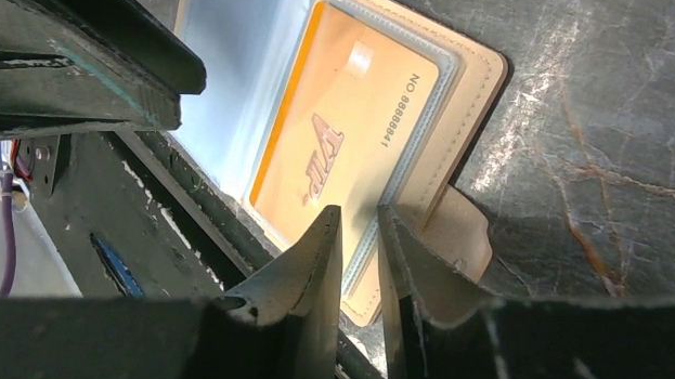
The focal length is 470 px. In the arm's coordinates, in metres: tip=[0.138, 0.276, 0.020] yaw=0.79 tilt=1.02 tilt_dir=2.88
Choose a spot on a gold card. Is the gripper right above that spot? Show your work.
Gold card: at (361, 82)
Spot straight below the gripper: (368, 212)
Gap right in the image ≈ -0.003 m
Gap up in the image ≈ 0.042 m
Image right, in the arm's axes = (cos(yaw), sin(yaw)) = (cos(0.79), sin(0.79)) = (0.704, 0.710)
Image up, in the arm's axes = (-sin(yaw), cos(yaw)) = (-0.710, 0.704)
Move = gap right * image right + gap up * image up = -0.003 * (0.704, 0.710) + 0.042 * (-0.710, 0.704) = (-0.032, 0.027) m
New position = tip + move = (0.138, 0.276) + (-0.032, 0.027) = (0.106, 0.303) m
Distance to move = sqrt((-0.032)^2 + 0.027^2) = 0.042 m
Lined up (within 0.02 m)? 0.042 >= 0.02, so no
